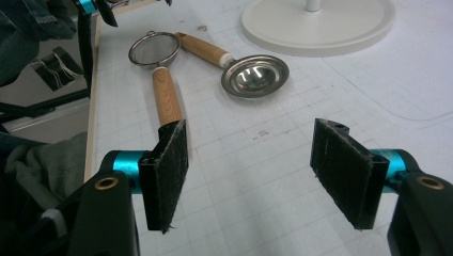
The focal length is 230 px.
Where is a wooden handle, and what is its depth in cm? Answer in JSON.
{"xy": [169, 109], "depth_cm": 22.3}
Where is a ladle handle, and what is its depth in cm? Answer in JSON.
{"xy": [205, 50], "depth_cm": 29.0}
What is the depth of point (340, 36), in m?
0.277
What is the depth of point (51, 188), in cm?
29.8
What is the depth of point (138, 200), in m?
0.189
